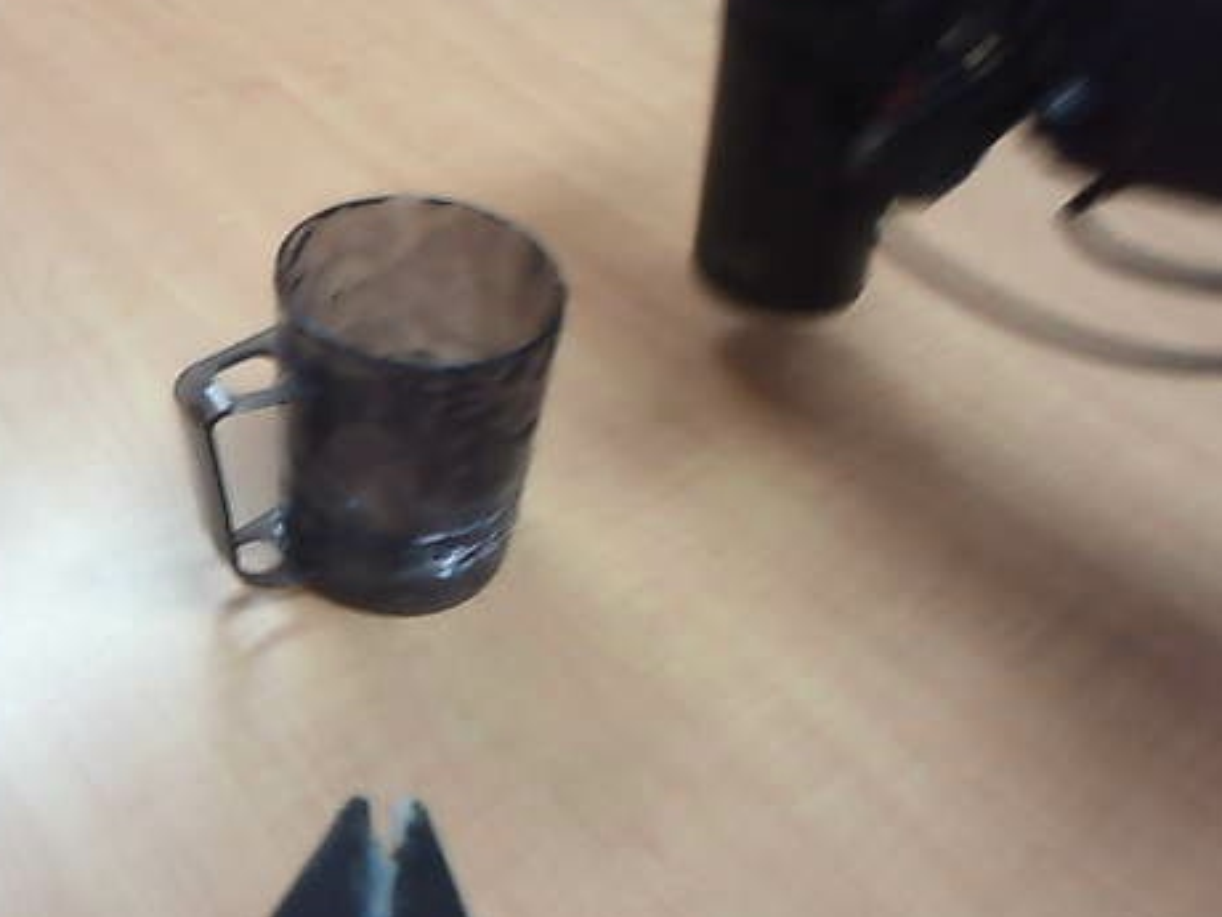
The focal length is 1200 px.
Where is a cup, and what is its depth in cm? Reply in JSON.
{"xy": [407, 402], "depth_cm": 29.2}
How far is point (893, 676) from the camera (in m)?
0.355
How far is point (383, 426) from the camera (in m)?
0.298
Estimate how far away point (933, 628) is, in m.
0.371
